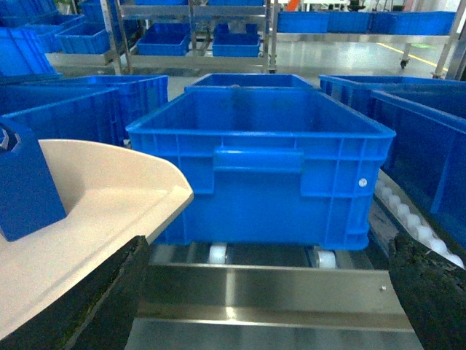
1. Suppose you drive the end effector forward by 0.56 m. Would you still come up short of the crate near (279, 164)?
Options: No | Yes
No
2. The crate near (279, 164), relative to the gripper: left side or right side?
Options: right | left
right
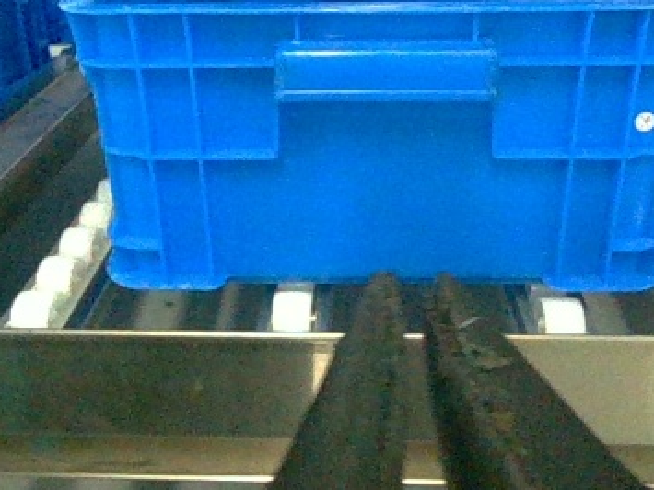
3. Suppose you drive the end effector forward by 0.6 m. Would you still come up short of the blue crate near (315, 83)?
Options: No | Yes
No
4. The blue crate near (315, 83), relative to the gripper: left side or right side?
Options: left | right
left
